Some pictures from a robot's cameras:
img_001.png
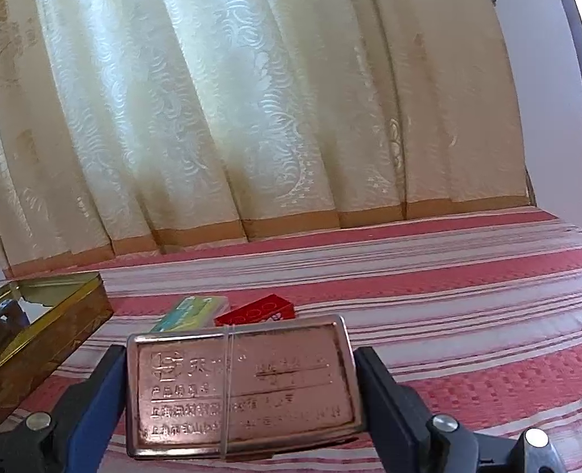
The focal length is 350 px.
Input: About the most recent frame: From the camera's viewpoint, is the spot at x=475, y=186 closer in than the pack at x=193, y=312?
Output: No.
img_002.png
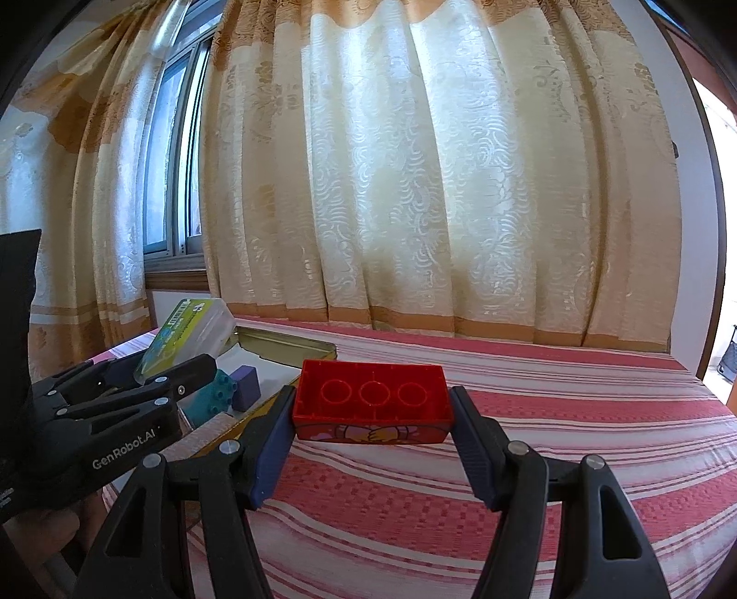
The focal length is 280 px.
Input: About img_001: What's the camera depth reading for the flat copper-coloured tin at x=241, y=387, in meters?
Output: 0.097 metres.
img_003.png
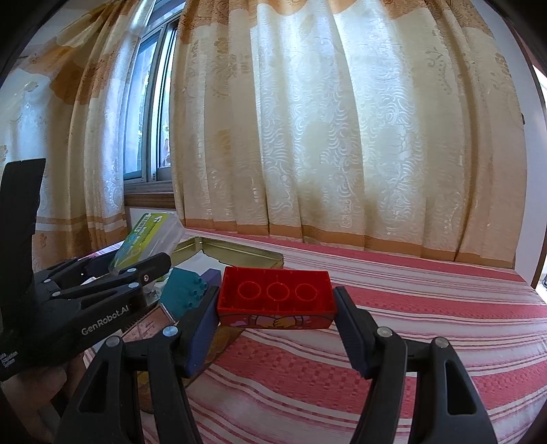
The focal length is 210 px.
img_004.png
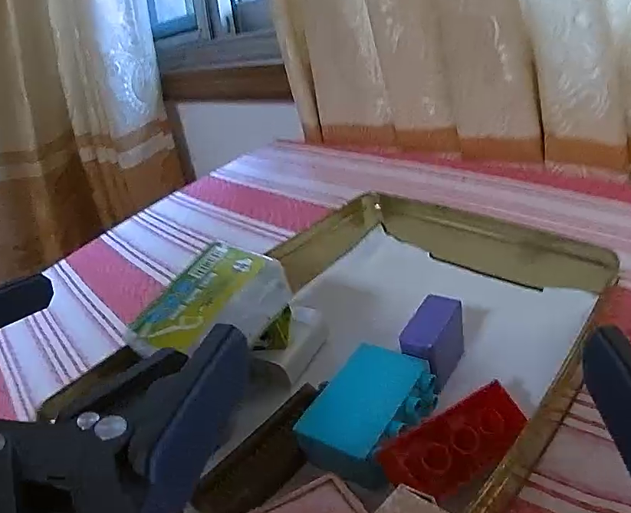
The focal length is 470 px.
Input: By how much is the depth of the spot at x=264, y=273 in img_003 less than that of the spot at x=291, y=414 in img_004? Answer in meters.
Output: 0.110 metres.
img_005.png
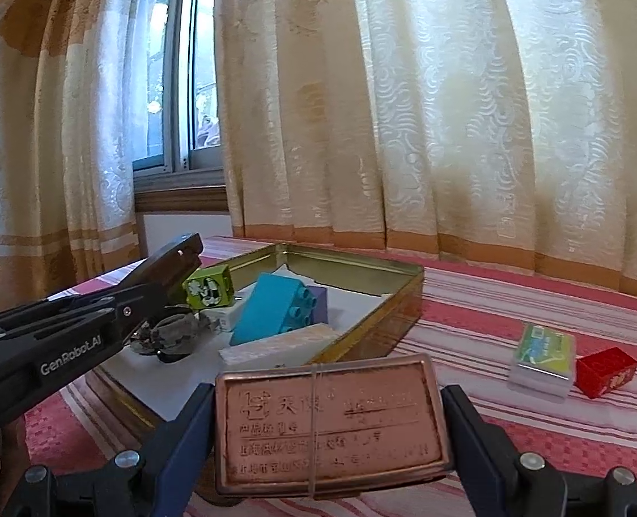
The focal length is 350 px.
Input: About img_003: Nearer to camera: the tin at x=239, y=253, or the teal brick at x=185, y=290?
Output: The teal brick.
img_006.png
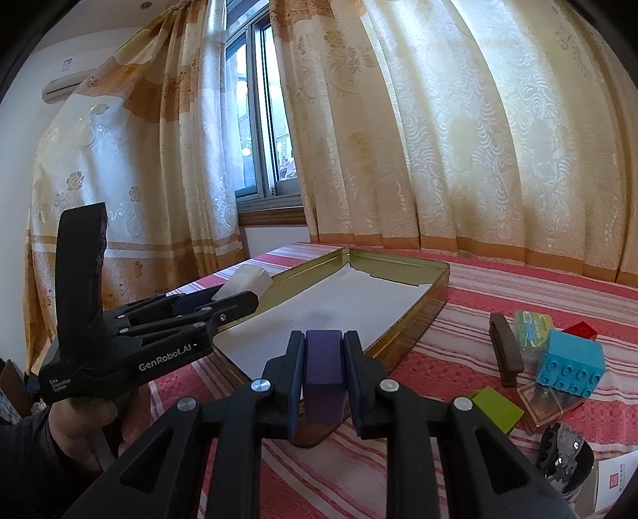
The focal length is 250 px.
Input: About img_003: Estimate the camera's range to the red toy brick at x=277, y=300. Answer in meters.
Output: 0.108 metres.
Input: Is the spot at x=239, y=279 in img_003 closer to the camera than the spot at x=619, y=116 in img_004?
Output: Yes.
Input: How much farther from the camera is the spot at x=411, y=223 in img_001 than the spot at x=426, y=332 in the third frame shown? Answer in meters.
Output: 0.322 metres.
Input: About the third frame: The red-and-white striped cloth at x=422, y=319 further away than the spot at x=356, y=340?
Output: Yes.
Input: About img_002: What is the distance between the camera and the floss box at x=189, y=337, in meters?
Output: 0.153 metres.
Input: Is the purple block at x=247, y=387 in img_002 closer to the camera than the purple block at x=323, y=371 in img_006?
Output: No.
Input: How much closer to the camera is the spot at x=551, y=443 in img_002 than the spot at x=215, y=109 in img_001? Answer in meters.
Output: 0.292 metres.
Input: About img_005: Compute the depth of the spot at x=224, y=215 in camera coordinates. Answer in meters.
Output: 0.811 metres.
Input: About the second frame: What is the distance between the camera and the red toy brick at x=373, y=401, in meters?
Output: 0.111 metres.
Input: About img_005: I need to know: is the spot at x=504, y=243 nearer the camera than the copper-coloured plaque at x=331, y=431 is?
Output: No.
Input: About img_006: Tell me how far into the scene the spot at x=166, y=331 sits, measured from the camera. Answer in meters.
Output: 0.117 metres.
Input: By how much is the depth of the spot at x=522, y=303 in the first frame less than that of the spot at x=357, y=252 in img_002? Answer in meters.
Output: 0.241 metres.
